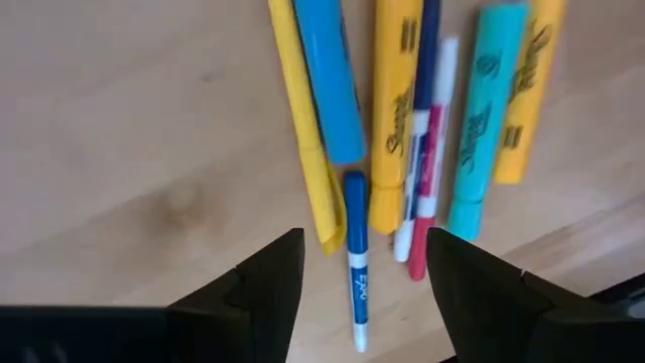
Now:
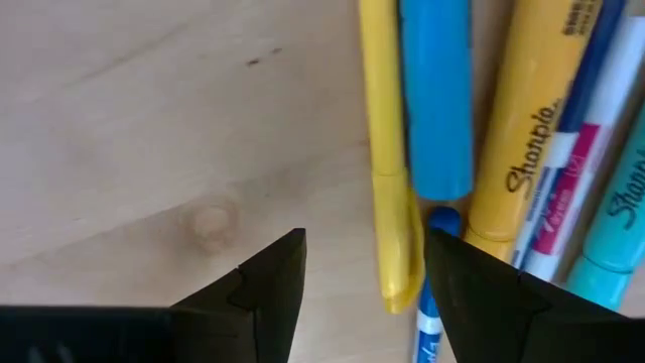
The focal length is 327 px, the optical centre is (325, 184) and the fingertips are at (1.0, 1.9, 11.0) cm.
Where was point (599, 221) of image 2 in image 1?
[458, 171]
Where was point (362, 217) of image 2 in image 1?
[297, 185]
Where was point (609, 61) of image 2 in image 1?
[437, 63]
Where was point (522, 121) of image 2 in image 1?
[389, 105]
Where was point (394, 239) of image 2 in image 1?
[322, 198]
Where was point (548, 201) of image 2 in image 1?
[420, 159]
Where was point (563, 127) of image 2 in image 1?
[418, 108]
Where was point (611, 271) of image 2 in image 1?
[470, 203]
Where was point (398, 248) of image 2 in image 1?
[326, 205]
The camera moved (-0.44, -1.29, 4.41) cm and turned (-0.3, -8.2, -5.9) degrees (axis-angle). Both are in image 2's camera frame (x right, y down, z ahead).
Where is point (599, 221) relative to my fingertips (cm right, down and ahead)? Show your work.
Match in image 1: (458, 171)
Lens distortion: small
With the camera's turn undone = (458, 171) rotated by (0.3, 8.2, 5.9) degrees = (517, 186)
Parallax in x = 517 - 599 = -82 px
Pixels from centre = 517 - 325 = 192 px
Depth = (focal length × move right - pixels from centre × move ahead) / parallax = (327 × (-0.44) - 192 × 4.41) / (-82) = (-143.88 - 846.72) / (-82) = -990.6 / (-82) = 12.1 cm
Right of the camera ≈ 10.3 cm
Down from the camera ≈ 1.4 cm
From the fingertips = (right, down, depth) - fingertips = (10.3, 1.4, 12.1) - (1.0, 1.9, 11.0) = (9.3, -0.5, 1.1) cm
Would the fingertips close on that exact spot? no
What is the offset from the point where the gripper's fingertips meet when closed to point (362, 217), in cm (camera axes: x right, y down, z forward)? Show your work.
Match in image 1: (297, 185)
Lens distortion: small
With the camera's turn undone = (297, 185) rotated by (0.3, 8.2, 5.9) degrees = (344, 183)
Parallax in y = 183 - 217 = -34 px
Pixels from centre = 183 - 184 = -1 px
Depth = (focal length × move down - pixels from centre × move ahead) / parallax = (327 × (-1.29) - (-1) × 4.41) / (-34) = (-421.83 - (-4.41)) / (-34) = -417.42 / (-34) = 12.3 cm
Right of the camera = (x - centre x) × depth / focal length = (362 - 325) × 12.3 / 327 = 1.4 cm
Down from the camera = (y - centre y) × depth / focal length = (217 - 184) × 12.3 / 327 = 1.2 cm
From the fingertips = (right, down, depth) - fingertips = (1.4, 1.2, 12.3) - (1.0, 1.9, 11.0) = (0.4, -0.7, 1.3) cm
Would the fingertips close on that exact spot? maybe
